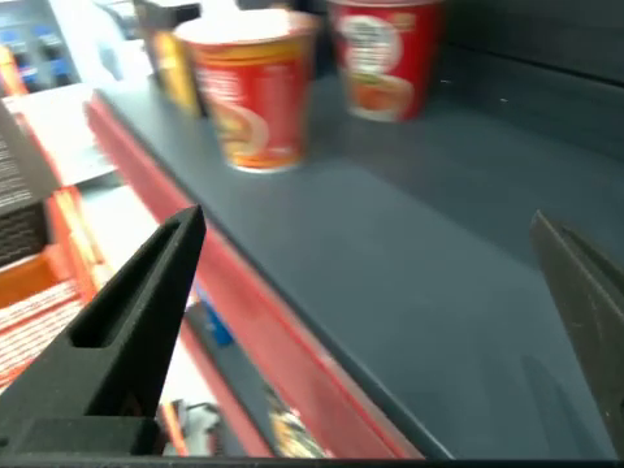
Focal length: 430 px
For the log: distance between the spot at <377, 163> and the grey shelf board at <472, 286> (cm)?

14.4 cm.

How do the spot at <501, 450> and the grey shelf board at <472, 286> compare, which is closer to the camera?

The spot at <501, 450>.

Estimate the camera's range to the spot at <572, 417>. In cm, please.

16.0 cm.

How far is the spot at <425, 234> from the spot at <261, 241> (cm)?

10.2 cm.

Looking at this photo, what's the depth of the spot at <261, 241> (cm)?

27.0 cm.

distance from camera to the spot at <25, 42> (cm)?

148.3 cm.

Is the spot at <377, 163> less than 21 cm away from where the picture was taken?

Nope.

depth from camera for the spot at <284, 143>
In cm, please.

31.0 cm.

